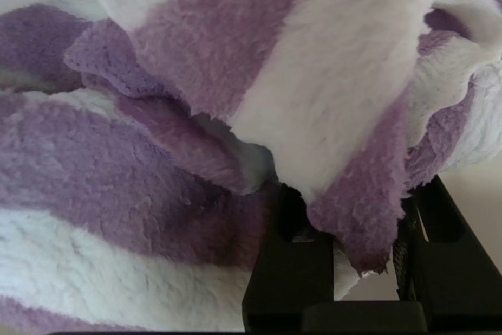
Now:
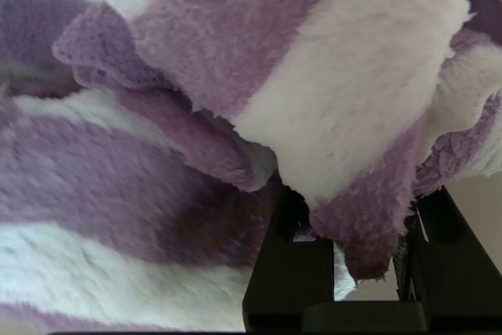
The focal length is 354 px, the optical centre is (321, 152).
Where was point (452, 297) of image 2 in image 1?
on the gripper
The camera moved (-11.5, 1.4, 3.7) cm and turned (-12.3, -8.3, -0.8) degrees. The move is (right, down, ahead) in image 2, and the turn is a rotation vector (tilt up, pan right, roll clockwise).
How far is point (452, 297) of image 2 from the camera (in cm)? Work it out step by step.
In image 1: it moves with the camera, so can't triangulate
Depth: about 7.2 cm
